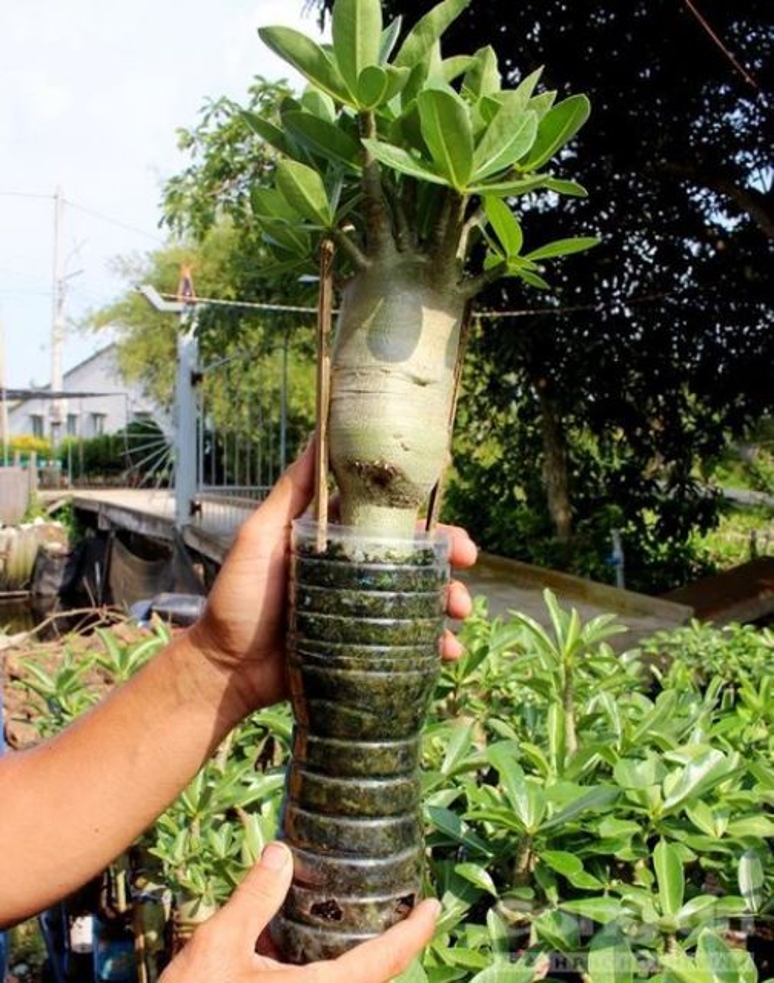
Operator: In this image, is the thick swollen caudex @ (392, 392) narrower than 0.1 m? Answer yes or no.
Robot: yes
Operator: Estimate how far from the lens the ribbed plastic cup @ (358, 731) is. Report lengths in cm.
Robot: 87.4
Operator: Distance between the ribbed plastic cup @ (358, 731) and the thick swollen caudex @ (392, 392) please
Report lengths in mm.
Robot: 198
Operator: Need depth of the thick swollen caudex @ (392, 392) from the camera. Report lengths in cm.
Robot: 88.2
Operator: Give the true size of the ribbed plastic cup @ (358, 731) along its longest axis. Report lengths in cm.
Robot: 24.1
